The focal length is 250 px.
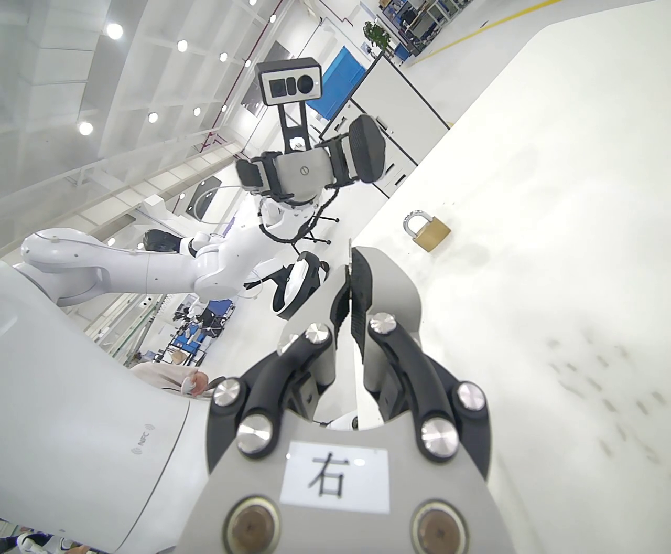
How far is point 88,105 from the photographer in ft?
9.23

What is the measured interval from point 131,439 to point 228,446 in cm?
39.0

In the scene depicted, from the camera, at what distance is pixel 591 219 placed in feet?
0.64

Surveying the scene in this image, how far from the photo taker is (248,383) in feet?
0.25

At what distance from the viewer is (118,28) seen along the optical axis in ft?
8.23

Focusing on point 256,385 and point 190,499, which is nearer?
point 256,385

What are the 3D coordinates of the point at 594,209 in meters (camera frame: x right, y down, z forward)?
(0.214, -0.046, 0.198)

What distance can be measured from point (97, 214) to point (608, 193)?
17.564ft

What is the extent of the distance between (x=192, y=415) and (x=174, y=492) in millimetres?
100

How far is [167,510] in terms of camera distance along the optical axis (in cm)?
27.7

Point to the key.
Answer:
(349, 253)

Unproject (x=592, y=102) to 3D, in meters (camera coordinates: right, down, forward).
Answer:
(0.278, -0.179, 0.250)

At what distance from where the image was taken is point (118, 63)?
2805 millimetres

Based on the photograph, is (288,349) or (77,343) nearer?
(288,349)

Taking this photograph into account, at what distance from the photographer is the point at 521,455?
15.6 centimetres

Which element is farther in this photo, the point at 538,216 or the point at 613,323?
the point at 538,216

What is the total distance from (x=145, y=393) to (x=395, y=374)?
1.510ft

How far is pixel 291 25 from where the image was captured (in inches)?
193.65
